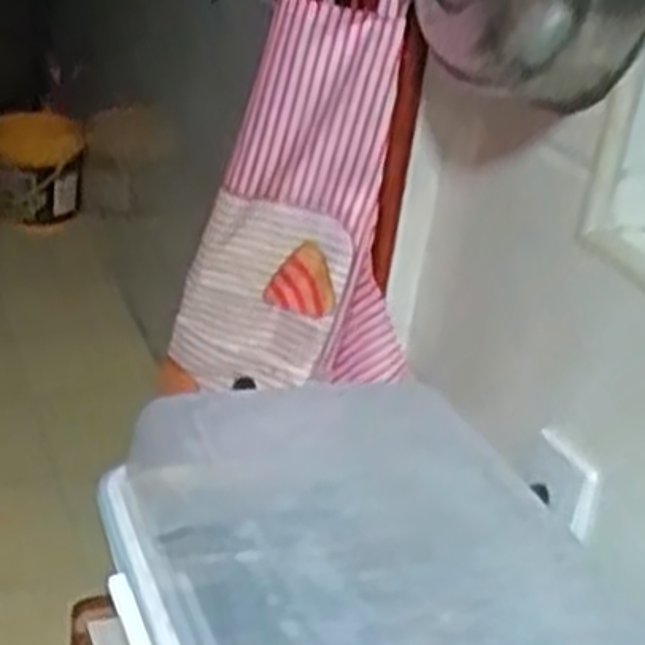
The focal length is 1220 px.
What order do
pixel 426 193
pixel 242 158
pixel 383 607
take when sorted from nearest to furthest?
pixel 383 607
pixel 242 158
pixel 426 193

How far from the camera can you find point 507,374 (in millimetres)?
1179

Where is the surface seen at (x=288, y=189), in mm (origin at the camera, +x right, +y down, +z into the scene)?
(-33, -122, 1150)

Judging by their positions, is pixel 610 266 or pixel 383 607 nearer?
pixel 383 607

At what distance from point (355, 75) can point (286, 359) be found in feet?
0.881

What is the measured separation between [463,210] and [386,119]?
0.157m

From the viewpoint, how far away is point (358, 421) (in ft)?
3.154

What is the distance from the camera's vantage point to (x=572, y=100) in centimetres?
102.0

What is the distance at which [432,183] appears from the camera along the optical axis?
126.0 centimetres

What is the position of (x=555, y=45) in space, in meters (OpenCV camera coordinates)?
(0.172, -0.207, 0.975)

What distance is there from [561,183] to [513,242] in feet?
0.373

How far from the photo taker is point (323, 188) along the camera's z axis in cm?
115.3

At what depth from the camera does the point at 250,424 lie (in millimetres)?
938

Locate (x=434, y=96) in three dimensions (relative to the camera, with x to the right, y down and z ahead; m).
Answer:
(0.102, -0.212, 1.197)

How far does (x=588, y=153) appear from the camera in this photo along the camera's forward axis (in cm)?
101.3

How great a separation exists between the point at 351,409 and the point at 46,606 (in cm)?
91.4

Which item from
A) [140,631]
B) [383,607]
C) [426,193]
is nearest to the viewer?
[383,607]

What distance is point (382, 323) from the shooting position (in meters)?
1.287

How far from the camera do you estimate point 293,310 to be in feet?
3.791

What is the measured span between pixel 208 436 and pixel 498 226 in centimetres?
39.2

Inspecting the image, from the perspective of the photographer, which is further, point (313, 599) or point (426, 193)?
point (426, 193)

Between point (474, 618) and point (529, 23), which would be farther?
point (529, 23)

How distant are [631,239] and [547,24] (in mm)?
182
